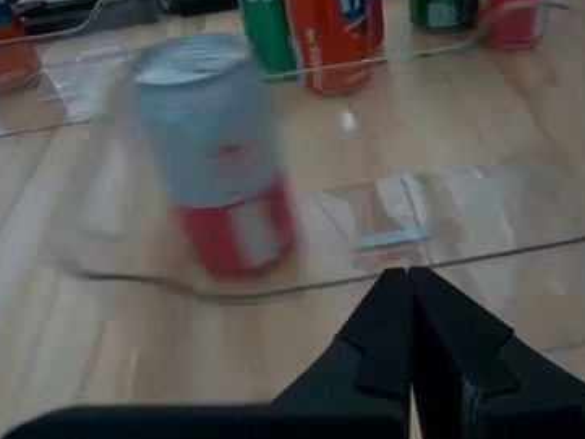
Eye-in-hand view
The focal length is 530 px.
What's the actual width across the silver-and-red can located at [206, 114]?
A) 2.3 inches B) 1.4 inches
A
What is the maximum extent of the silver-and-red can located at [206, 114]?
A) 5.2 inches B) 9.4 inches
A
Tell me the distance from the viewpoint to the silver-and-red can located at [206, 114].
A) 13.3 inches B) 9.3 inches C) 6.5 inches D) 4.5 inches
B
